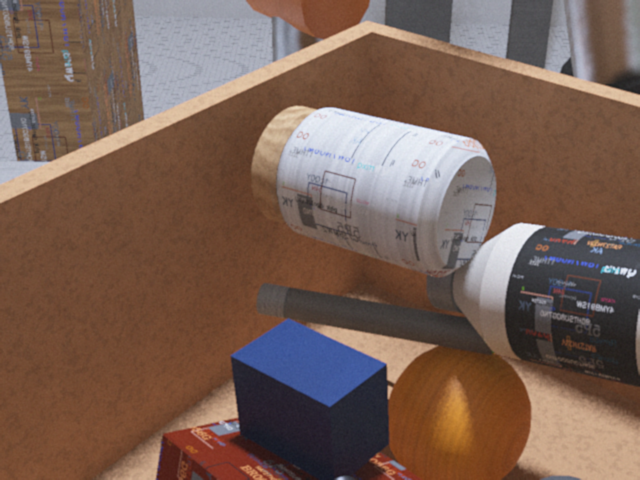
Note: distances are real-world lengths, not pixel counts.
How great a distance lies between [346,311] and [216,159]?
9.8 cm

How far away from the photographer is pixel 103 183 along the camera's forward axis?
43.9 centimetres

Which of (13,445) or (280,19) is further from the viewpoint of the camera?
(280,19)

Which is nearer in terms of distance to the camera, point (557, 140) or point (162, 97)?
point (557, 140)

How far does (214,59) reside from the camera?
333.0 cm

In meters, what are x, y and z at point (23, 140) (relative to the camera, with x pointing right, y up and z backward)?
(-0.467, 0.157, -1.595)

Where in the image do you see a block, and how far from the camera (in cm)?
(312, 400), 36.5 cm

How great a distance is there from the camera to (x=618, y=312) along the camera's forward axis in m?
0.390

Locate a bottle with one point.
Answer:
[553, 299]

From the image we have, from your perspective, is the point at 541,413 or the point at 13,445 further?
the point at 541,413

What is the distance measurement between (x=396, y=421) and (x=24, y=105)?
1233mm

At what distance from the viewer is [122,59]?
5.898 ft

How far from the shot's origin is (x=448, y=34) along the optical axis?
1.897m

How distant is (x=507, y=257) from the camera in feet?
1.395

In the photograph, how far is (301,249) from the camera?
580mm

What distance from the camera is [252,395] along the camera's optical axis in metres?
0.391

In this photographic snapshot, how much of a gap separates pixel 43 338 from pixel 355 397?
15.2cm

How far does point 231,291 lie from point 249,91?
110 mm

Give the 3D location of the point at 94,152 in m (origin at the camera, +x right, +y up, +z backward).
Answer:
(-0.097, 0.038, -0.436)
